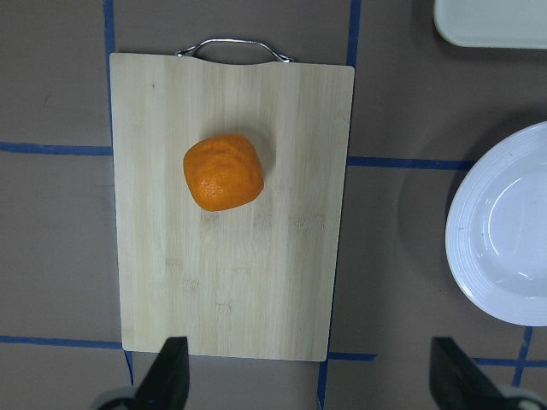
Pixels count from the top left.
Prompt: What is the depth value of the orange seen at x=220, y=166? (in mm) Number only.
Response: 349

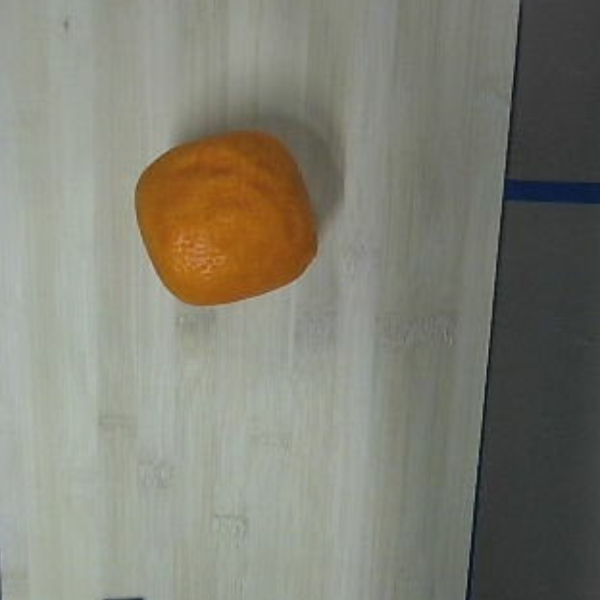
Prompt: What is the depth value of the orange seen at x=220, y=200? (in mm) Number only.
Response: 348

